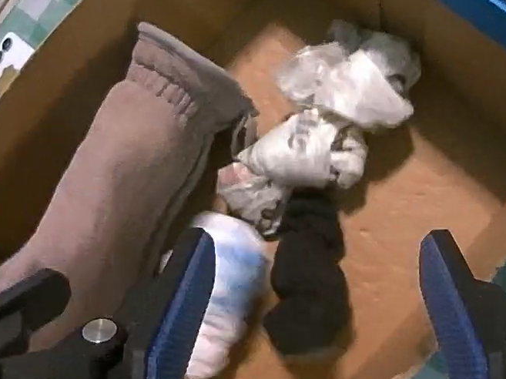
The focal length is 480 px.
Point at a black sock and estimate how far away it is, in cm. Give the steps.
Pixel: (307, 280)
Endpoints: (272, 269), (346, 282)
Apparent span = sqrt((346 - 272)**2 + (282 - 269)**2) = 75 px
Actual span ~ 3.8 cm
Depth = focal length * actual span / apparent span = 480 * 3.8 / 75 = 24.3 cm
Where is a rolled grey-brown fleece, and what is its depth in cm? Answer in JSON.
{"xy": [118, 179], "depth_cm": 21.3}
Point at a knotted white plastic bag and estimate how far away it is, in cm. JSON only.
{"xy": [323, 124], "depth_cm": 24.8}
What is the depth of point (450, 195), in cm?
26.5
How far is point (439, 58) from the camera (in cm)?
26.0
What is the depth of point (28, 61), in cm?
21.5
